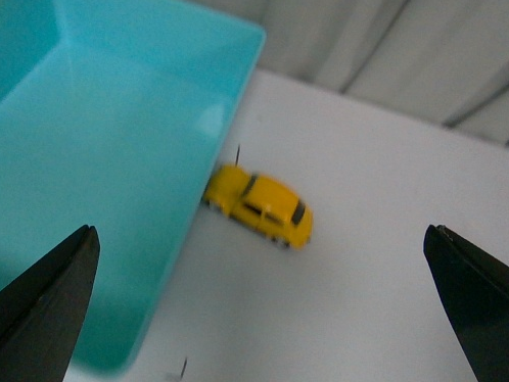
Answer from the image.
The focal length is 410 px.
How far do I shift left or right to line up with the toy @ (261, 207)? Answer in a sentence.
Answer: For the fingers to line up with the toy @ (261, 207), the hand should shift 0.027 meters right.
how far from the box @ (46, 157) are the gripper tips right now
Answer in a sentence.
Answer: Measured from the fingertips, the box @ (46, 157) is 0.330 meters away.
How much reach is still needed along the approach axis to get level with the toy @ (261, 207)? Answer in a sentence.
Answer: To be level with the toy @ (261, 207), the gripper must still advance 0.200 meters.
